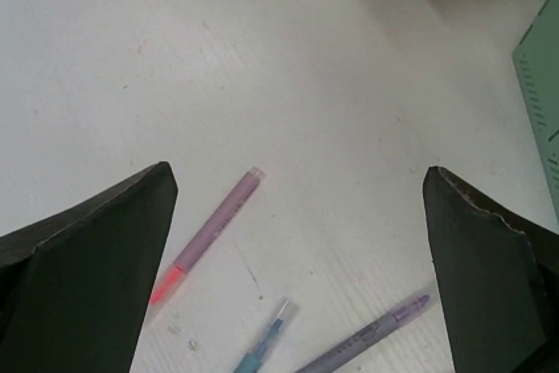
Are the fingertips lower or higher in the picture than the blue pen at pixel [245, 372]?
higher
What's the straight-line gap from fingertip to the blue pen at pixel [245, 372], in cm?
19.9
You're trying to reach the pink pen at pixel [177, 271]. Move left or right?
left
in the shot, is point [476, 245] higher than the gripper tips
no
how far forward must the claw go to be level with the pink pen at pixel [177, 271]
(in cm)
4.8
